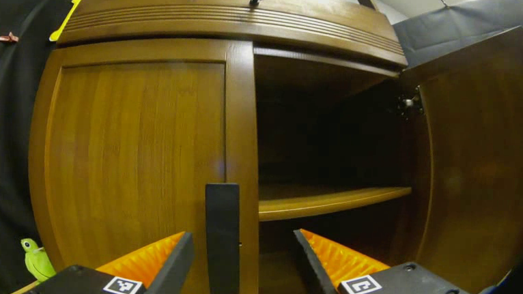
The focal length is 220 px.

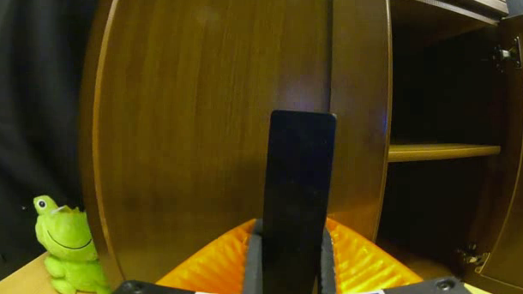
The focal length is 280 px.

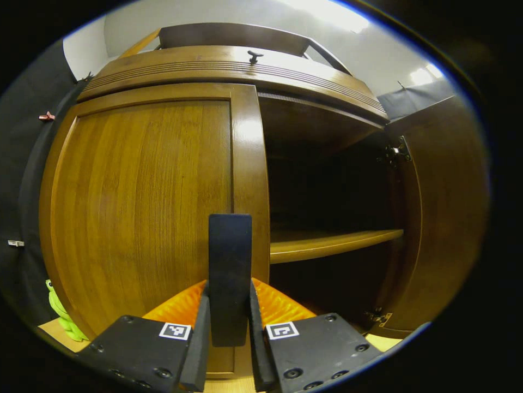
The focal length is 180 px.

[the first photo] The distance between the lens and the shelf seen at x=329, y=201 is 0.290 m.
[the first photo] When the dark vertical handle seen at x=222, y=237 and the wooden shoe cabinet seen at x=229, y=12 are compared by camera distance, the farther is the wooden shoe cabinet.
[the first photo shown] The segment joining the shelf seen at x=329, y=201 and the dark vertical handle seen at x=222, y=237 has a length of 0.163 m.
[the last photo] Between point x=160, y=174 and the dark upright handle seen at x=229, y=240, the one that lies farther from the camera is point x=160, y=174.
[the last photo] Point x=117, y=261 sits 0.125 m from the camera.
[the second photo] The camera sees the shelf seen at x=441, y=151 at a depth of 0.302 m.
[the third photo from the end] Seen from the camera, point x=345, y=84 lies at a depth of 0.390 m.
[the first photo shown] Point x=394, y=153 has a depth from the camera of 0.358 m.
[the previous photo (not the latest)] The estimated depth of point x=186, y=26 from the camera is 0.194 m.
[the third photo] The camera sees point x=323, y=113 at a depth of 0.253 m.
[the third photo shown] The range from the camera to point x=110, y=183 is 0.135 m.
